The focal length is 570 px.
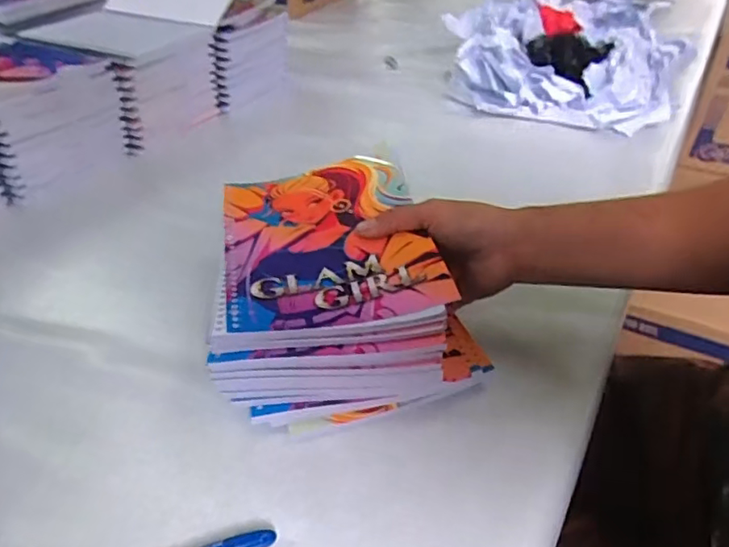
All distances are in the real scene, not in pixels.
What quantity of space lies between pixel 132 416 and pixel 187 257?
7.84 inches

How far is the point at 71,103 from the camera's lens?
61.4 centimetres

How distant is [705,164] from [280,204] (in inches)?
50.17

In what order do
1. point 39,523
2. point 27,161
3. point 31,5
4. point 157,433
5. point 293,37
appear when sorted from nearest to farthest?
point 39,523
point 157,433
point 27,161
point 31,5
point 293,37

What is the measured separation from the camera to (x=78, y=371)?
1.339ft

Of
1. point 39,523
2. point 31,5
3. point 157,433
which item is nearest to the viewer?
point 39,523

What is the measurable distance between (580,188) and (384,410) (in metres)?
0.57

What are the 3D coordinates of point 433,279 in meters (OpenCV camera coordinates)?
(0.044, 0.005, 0.374)

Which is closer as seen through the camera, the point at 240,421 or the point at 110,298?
the point at 240,421

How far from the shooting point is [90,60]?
0.65 metres

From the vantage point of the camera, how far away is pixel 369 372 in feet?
1.17

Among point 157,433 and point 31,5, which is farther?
point 31,5

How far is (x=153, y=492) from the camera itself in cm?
32.6

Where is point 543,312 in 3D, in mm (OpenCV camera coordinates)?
(143, 33, 469)

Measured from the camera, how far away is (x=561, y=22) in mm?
889

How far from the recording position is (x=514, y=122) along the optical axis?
785 millimetres

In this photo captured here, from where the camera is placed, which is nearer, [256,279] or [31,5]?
[256,279]

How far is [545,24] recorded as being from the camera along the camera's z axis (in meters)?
0.86

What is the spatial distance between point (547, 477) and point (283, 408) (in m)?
0.17

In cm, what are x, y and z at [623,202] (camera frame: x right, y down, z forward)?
(17.1, -4.6, 39.3)

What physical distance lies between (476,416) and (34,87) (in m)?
0.54

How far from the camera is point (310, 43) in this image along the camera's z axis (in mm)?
1150

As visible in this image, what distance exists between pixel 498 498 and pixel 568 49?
685 millimetres
